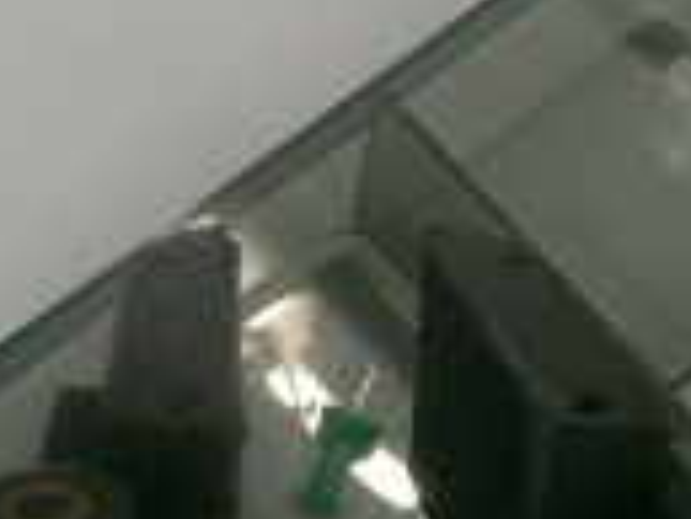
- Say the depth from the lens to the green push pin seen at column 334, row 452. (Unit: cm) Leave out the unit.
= 15.9
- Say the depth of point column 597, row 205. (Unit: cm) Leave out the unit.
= 17.8
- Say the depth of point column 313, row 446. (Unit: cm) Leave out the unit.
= 16.0
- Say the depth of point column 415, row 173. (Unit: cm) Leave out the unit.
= 14.1
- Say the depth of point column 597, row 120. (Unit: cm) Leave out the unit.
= 18.3
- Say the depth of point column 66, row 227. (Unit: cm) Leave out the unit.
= 17.2
